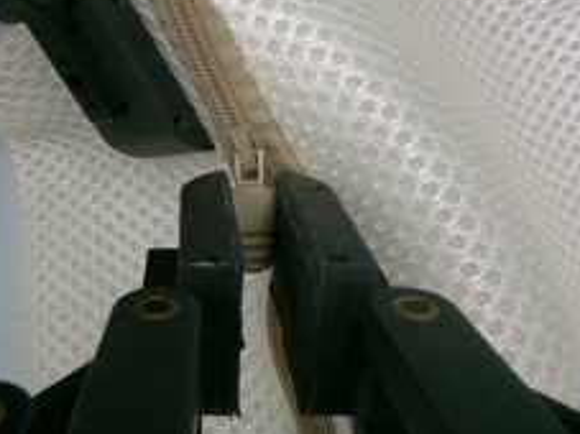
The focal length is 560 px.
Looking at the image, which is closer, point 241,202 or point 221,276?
point 221,276

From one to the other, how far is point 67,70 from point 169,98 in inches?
0.85

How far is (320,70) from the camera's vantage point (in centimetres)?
10.9

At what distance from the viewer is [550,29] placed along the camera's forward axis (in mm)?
159

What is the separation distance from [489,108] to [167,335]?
121 mm

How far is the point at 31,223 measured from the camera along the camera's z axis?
0.14 metres

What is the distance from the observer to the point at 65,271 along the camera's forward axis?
142mm

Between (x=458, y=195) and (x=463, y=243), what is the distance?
0.01 meters

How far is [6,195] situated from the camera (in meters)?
0.14

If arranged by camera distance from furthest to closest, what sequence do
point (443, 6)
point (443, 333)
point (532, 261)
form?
point (443, 6) > point (532, 261) > point (443, 333)

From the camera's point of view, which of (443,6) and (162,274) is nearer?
(162,274)

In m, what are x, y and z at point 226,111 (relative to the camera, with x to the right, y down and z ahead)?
(-0.012, -0.019, 0.098)

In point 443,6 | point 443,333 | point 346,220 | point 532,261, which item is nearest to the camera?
point 443,333

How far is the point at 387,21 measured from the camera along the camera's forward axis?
0.13 metres

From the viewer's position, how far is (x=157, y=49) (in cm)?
9.9

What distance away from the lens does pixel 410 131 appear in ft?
0.40

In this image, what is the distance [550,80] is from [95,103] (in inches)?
4.75

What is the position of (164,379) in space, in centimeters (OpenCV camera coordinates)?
(-1.3, 1.6, 5.6)

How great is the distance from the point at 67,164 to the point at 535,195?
0.408 feet

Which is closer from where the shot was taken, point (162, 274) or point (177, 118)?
point (162, 274)

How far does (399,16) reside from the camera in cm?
13.9

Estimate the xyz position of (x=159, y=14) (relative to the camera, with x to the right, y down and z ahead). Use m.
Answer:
(-0.025, -0.038, 0.100)

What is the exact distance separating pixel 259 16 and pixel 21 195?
3.38 inches
